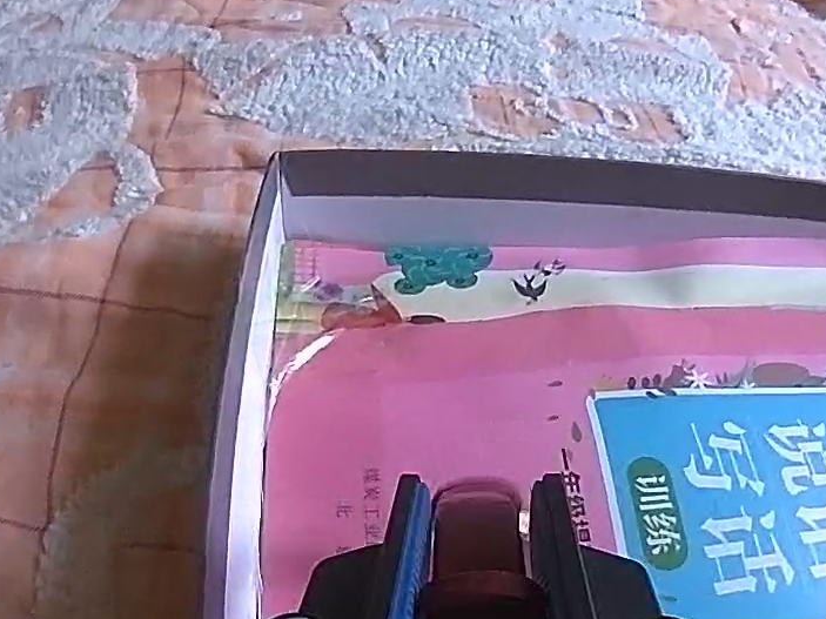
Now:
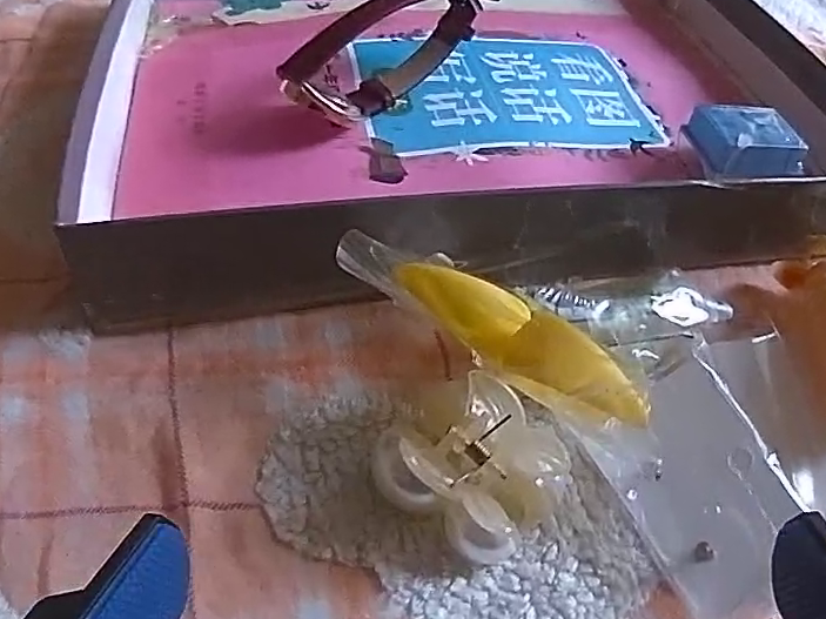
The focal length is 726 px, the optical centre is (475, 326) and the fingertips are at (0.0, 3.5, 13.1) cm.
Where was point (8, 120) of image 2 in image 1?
[72, 480]
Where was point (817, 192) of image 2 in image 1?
out of view
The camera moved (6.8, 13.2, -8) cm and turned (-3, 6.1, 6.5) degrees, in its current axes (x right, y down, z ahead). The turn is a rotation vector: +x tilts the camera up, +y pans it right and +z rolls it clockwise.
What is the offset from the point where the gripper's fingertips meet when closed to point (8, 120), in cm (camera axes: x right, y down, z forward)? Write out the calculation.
Same point in image 1: (72, 480)
Lens distortion: too large to triangulate
Depth ≈ 24.4 cm
Right of the camera ≈ -19.1 cm
Down from the camera ≈ -8.5 cm
Offset = (right, down, depth) - fingertips = (-19.1, -8.5, 24.4) - (0.0, 3.5, 13.1) = (-19.1, -12.0, 11.3) cm
Between the fingers? no
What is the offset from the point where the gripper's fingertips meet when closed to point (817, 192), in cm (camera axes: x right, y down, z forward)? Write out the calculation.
Same point in image 1: out of view, so can't triangulate
Depth ≈ 22.3 cm
Right of the camera ≈ 11.6 cm
Down from the camera ≈ -4.6 cm
Offset = (right, down, depth) - fingertips = (11.6, -4.6, 22.3) - (0.0, 3.5, 13.1) = (11.6, -8.1, 9.2) cm
Between the fingers? no
